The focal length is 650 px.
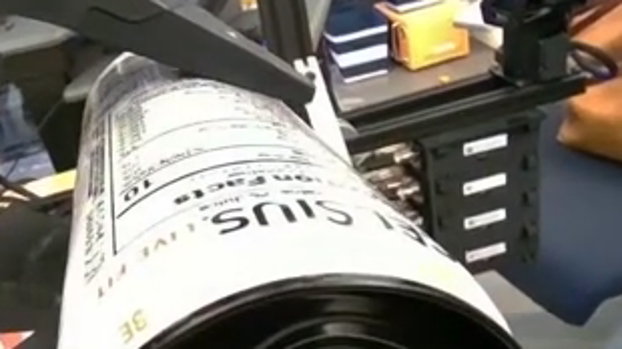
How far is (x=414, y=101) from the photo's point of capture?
0.744 m

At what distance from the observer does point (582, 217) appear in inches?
43.75

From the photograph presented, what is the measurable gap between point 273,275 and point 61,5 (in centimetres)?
9.3

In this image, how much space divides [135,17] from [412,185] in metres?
0.617

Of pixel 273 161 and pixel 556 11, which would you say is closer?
pixel 273 161

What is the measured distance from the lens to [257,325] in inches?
2.54

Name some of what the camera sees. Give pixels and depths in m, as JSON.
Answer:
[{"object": "can", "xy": [279, 325], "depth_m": 0.065}]

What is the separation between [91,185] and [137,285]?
0.041 m

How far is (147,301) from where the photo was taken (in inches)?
2.61

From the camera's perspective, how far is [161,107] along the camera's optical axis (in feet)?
0.409

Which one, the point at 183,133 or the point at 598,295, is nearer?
the point at 183,133

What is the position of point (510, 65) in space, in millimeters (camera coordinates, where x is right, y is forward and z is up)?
(204, 749, 113)

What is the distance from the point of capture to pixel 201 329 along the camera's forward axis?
64 mm

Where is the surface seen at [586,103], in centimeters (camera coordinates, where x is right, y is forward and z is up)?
(46.8, 125.4, 11.9)

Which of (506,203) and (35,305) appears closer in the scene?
(35,305)

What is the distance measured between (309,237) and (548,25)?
69.6cm

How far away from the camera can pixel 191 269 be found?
68mm

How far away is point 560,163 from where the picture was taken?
1.274 m
